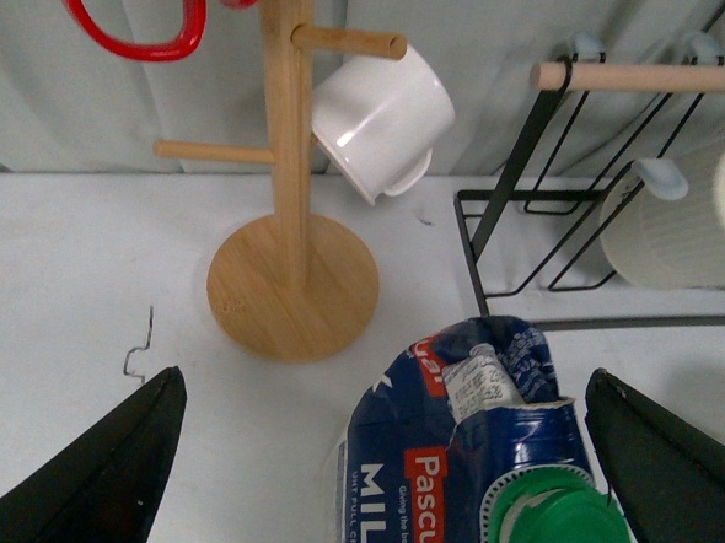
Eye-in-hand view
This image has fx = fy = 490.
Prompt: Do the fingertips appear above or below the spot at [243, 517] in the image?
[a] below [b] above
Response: b

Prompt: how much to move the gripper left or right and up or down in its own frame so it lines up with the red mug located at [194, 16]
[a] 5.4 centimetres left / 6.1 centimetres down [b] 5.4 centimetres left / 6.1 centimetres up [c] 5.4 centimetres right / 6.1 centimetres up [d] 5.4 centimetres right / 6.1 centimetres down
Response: b

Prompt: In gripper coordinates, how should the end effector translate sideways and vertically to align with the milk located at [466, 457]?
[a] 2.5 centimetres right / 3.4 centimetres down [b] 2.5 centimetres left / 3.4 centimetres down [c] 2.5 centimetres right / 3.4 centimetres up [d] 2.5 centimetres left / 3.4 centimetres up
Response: a

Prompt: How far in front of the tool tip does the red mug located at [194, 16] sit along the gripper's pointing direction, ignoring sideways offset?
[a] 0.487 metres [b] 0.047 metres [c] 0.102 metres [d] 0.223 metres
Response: c

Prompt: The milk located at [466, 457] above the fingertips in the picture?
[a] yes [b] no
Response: b

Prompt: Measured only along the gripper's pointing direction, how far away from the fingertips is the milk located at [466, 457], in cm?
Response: 0.6 centimetres

